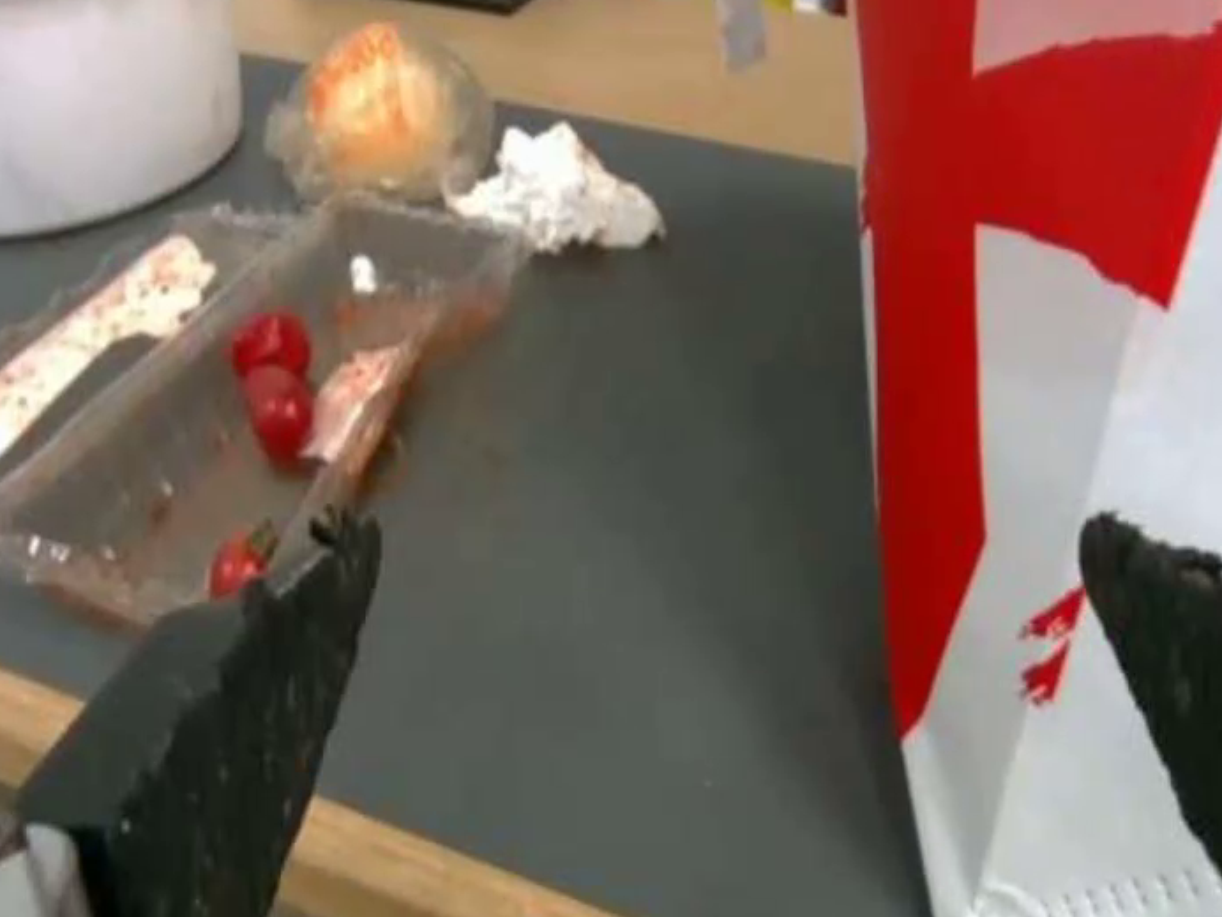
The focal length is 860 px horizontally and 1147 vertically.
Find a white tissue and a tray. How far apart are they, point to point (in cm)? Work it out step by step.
White tissue: pixel (553, 195), depth ≈ 41.3 cm
Tray: pixel (117, 516), depth ≈ 28.9 cm
Gap across the image ≈ 17.8 cm
Depth gap = 41.3 − 28.9 = 12.4 cm
Straight-line distance = √(gap across the image² + depth gap²) = √(17.8² + 12.4²) = 21.7 cm
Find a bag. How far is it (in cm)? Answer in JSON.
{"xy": [1189, 154], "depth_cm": 13.5}
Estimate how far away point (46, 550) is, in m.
0.247
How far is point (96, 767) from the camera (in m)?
0.074
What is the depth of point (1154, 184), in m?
0.139
